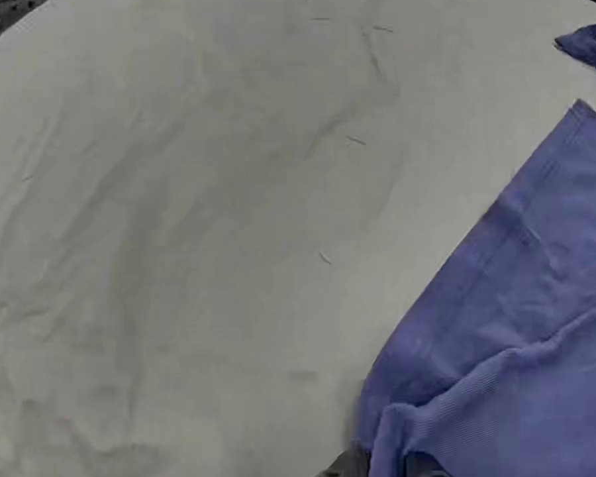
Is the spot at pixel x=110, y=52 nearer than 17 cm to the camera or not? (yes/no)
No
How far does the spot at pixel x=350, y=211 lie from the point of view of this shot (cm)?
19.8 cm
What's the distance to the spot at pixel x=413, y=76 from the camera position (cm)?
28.2 cm
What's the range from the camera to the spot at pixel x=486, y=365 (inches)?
5.6 in
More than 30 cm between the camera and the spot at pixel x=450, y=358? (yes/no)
No
